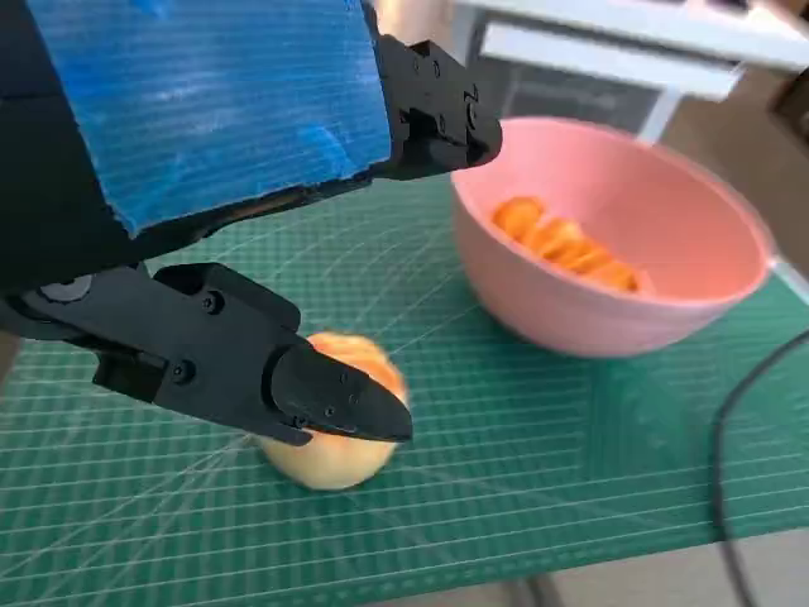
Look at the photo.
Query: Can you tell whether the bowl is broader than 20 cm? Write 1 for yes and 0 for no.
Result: 0
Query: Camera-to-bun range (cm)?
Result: 20.5 cm or so.
